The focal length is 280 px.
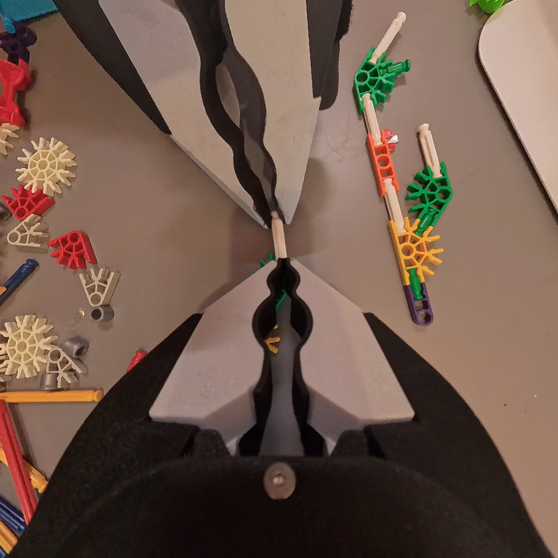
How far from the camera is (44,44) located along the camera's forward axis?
8.00 inches

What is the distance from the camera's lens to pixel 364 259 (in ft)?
0.534

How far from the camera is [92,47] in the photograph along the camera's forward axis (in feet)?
0.323

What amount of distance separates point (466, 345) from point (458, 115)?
0.441 feet

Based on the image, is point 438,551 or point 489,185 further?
point 489,185

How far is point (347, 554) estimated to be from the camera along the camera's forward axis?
0.131 ft

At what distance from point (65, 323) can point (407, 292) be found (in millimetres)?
208

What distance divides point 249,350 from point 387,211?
12.7cm

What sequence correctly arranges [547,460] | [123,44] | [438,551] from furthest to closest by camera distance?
[547,460] > [123,44] > [438,551]

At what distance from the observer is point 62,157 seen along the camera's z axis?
18.5cm

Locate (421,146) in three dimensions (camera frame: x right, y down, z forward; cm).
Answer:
(8.6, -7.8, 16.7)

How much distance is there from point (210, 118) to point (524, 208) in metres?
0.173

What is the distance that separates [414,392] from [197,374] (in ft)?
0.182

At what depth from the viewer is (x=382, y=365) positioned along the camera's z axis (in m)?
0.075

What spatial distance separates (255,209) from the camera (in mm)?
139

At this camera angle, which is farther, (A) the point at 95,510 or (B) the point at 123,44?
(B) the point at 123,44

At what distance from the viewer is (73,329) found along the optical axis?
0.578 ft

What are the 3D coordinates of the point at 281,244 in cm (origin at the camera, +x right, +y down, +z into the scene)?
(0.2, -1.9, 15.4)

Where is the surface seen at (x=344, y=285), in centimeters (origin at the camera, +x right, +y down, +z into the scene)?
(3.9, 0.4, 16.2)

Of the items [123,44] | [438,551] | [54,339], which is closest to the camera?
[438,551]

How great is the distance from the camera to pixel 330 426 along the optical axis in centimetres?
6.8

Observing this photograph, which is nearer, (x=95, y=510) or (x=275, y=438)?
(x=95, y=510)

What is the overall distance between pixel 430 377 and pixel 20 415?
231 mm
